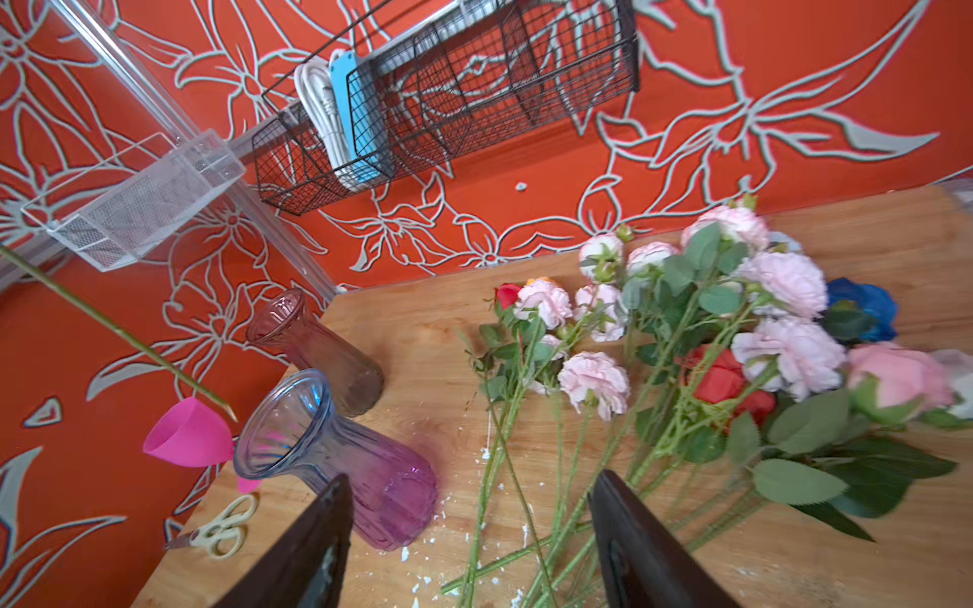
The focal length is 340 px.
The pink bloom seen at (x=589, y=376) and the blue bloom seen at (x=869, y=296) differ in distance from the gripper's fingertips, and the farther object is the blue bloom.
On the horizontal axis of the image, the vase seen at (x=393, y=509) is positioned relative to the gripper on the left.
Toward the pink bloom seen at (x=589, y=376), the vase must move in the image in this vertical direction: up.
